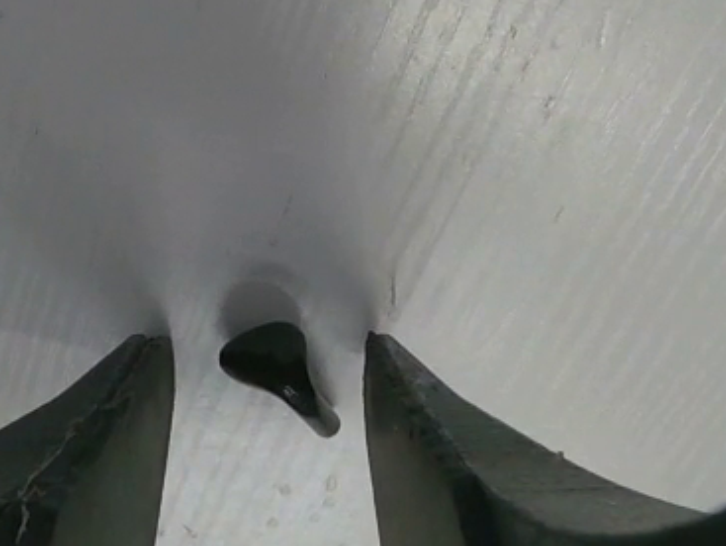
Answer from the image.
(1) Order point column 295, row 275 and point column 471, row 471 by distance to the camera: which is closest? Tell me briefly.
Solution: Point column 471, row 471, by the look of it.
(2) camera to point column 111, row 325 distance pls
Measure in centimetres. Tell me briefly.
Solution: Roughly 14.0 cm from the viewpoint.
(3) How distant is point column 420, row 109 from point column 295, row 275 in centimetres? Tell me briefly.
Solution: About 3.7 cm, straight-line.
